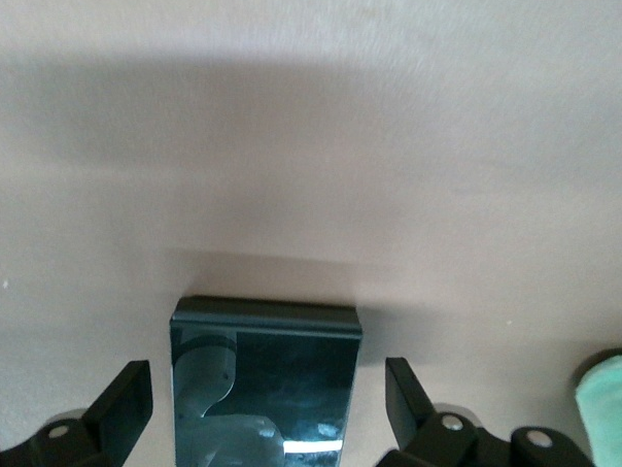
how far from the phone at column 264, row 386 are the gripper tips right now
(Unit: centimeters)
1.6 centimeters in a straight line.
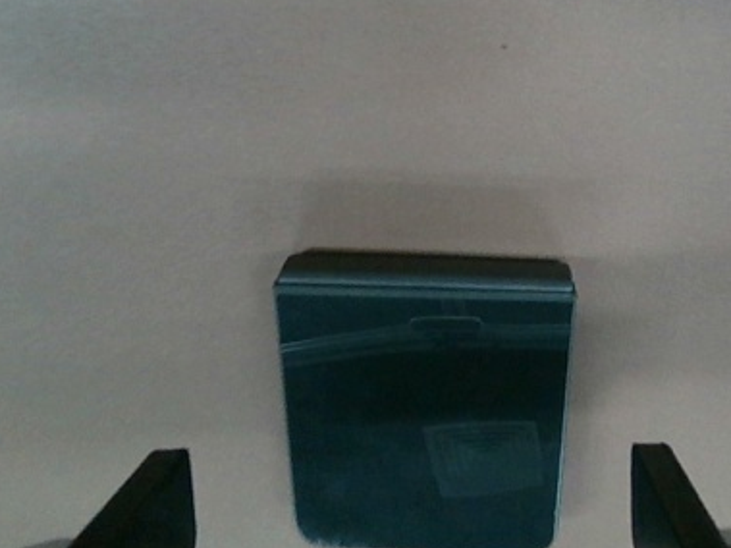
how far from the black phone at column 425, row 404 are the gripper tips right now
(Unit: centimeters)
1.8 centimeters in a straight line.
